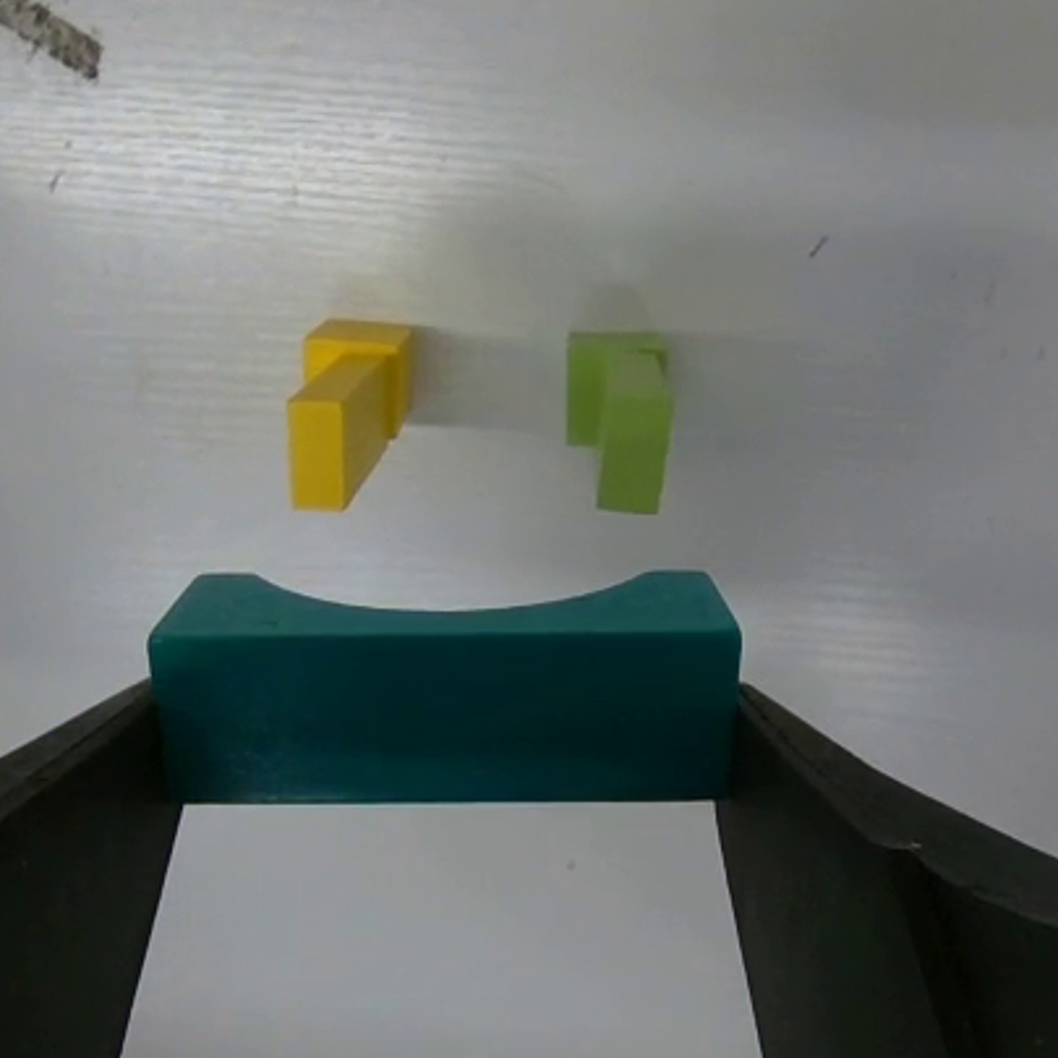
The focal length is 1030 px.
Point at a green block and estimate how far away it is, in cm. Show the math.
Position in the image: (636, 424)
Edge pixels: (601, 429), (671, 437)
Span in pixels = sqrt((671 - 601)**2 + (437 - 429)**2) = 70 px
Physical span ~ 1.5 cm
Depth = focal length * physical span / span in pixels = 1030 * 1.5 / 70 = 22.1 cm
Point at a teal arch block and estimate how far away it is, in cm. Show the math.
Position in the image: (602, 696)
Edge pixels: (155, 690), (738, 687)
Span in pixels = sqrt((738 - 155)**2 + (690 - 687)**2) = 583 px
Physical span ~ 7.5 cm
Depth = focal length * physical span / span in pixels = 1030 * 7.5 / 583 = 13.3 cm
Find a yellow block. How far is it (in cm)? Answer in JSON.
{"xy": [335, 416], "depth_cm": 21.6}
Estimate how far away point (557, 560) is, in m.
0.304
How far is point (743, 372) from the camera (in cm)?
27.9
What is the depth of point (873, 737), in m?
0.320
